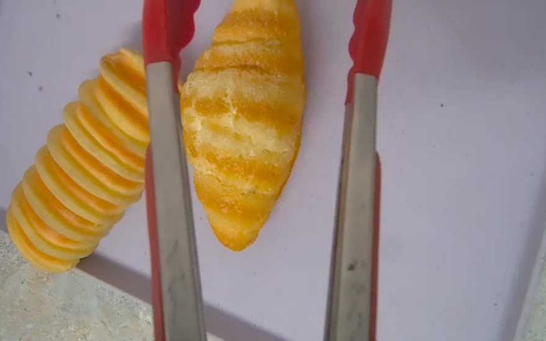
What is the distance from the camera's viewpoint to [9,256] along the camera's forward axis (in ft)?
1.04

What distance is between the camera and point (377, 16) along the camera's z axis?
0.395 feet

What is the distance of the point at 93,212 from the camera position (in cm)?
24.5

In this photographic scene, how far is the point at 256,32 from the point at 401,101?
0.08 metres

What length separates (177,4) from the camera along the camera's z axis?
0.13 m

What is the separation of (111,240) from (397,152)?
0.19m

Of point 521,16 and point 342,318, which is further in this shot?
point 521,16

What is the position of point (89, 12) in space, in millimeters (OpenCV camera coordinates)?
(-128, -103, 279)

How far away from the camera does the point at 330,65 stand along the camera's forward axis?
0.751ft

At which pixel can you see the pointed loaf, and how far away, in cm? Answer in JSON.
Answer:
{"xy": [247, 118], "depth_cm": 19.7}

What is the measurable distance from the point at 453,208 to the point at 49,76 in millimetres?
276

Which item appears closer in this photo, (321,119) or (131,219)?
(321,119)

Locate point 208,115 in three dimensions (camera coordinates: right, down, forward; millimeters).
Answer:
(-32, -26, 204)

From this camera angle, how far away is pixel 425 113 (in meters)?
0.21

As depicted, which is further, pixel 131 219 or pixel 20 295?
pixel 20 295

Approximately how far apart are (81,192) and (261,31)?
0.445ft

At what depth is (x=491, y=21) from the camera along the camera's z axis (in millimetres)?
203

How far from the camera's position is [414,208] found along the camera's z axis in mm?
220
